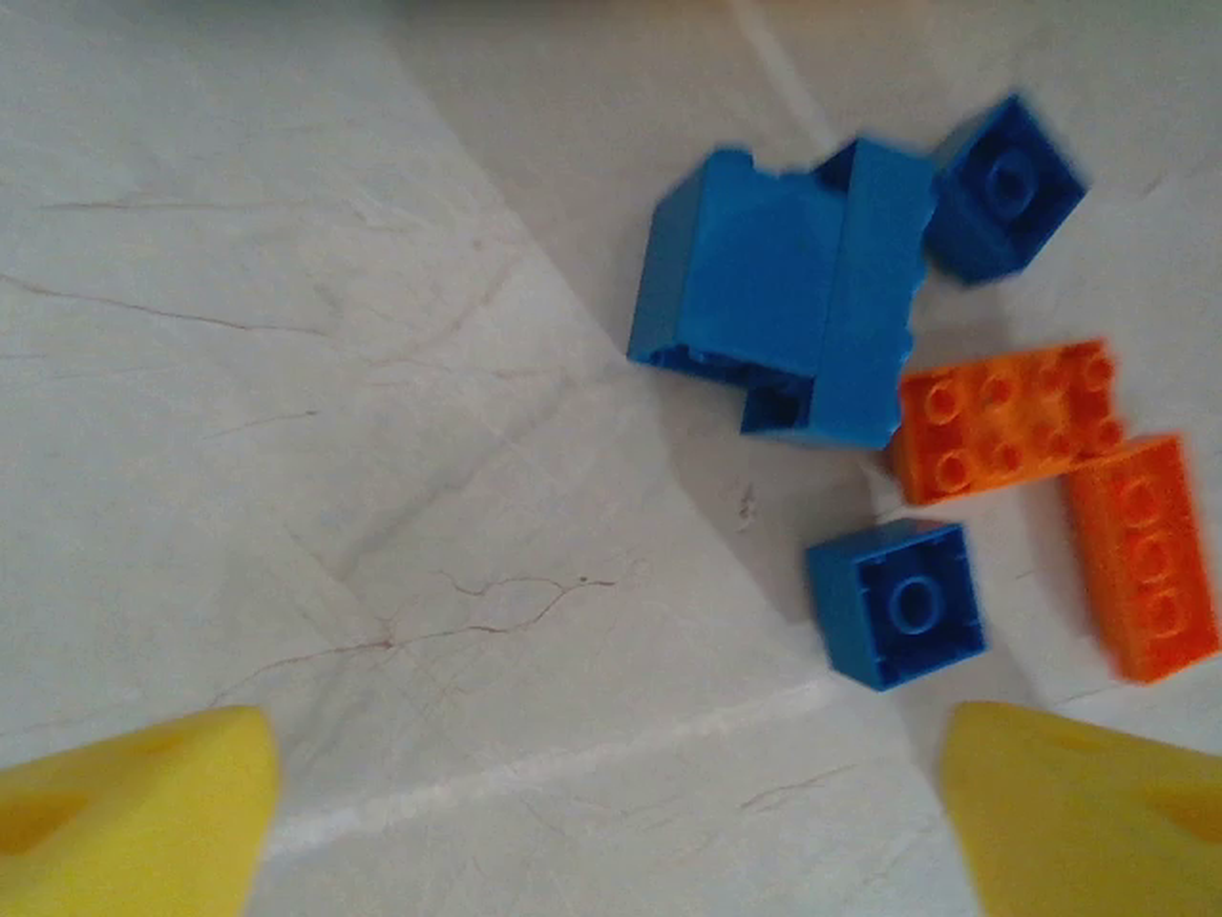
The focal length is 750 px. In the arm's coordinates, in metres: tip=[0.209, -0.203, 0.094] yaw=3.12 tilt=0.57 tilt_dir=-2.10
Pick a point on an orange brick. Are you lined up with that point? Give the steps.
Orange brick: pixel (1131, 497)
Going straight down, the gripper lands at: (499, 633)
Error right in the picture ≈ 0.170 m
Error up in the picture ≈ 0.029 m
Picture right, in the arm's axes = (cos(yaw), sin(yaw)) = (cos(3.12), sin(3.12)) = (-1.000, 0.022)
Picture up, in the arm's axes = (-sin(yaw), cos(yaw)) = (-0.022, -1.000)
Move = error right * picture right + error up * picture up = 0.170 * (-1.000, 0.022) + 0.029 * (-0.022, -1.000) = (-0.171, -0.025) m
New position = tip + move = (0.209, -0.203) + (-0.171, -0.025) = (0.038, -0.228) m
Length of the move = sqrt((-0.171)^2 + (-0.025)^2) = 0.173 m
Lined up (within 0.02 m)? 0.173 >= 0.02, so no
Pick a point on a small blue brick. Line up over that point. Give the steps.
Small blue brick: pixel (898, 616)
Going straight down, the gripper lands at: (499, 633)
Error right in the picture ≈ 0.088 m
Error up in the picture ≈ 0.002 m
Picture right, in the arm's axes = (cos(yaw), sin(yaw)) = (cos(3.12), sin(3.12)) = (-1.000, 0.022)
Picture up, in the arm's axes = (-sin(yaw), cos(yaw)) = (-0.022, -1.000)
Move = error right * picture right + error up * picture up = 0.088 * (-1.000, 0.022) + 0.002 * (-0.022, -1.000) = (-0.088, 0.000) m
New position = tip + move = (0.209, -0.203) + (-0.088, 0.000) = (0.121, -0.203) m
Length of the move = sqrt((-0.088)^2 + 0.000^2) = 0.088 m
Lined up already (within 0.02 m)? 0.088 >= 0.02, so no
